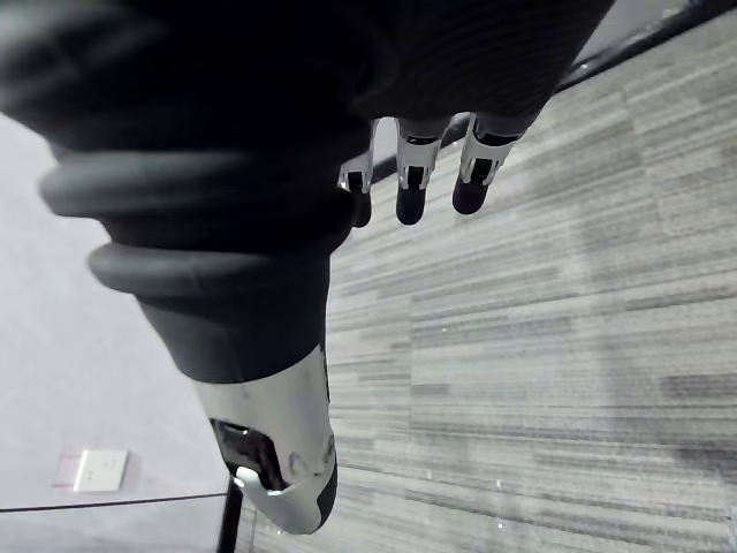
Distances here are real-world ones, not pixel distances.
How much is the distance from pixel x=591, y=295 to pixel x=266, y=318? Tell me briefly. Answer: About 0.684 metres, straight-line.
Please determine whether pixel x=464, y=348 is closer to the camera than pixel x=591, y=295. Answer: no
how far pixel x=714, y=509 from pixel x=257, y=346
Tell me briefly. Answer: I'd say 0.688 metres.
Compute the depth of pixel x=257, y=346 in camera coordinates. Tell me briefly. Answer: The camera is 0.063 metres from pixel x=257, y=346.
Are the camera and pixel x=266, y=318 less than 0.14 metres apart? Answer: yes
